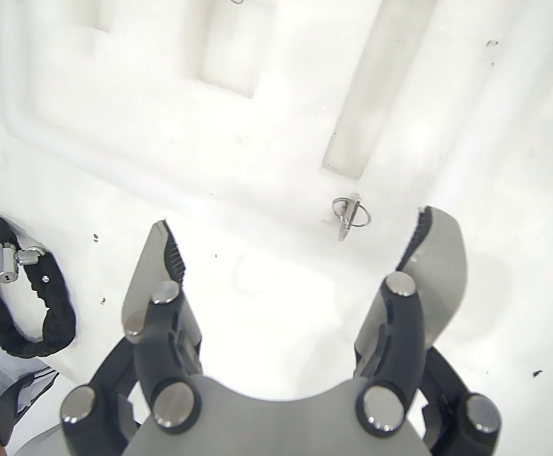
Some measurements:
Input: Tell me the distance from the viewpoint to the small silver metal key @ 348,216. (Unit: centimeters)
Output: 15.4 centimeters.
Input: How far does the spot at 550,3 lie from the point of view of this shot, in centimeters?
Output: 9.2 centimeters.
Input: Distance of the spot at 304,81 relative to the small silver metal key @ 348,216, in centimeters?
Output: 7.5 centimeters.
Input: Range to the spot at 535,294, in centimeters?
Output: 16.8 centimeters.
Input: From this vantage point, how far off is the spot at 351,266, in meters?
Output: 0.176 meters.
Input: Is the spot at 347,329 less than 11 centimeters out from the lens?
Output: No.
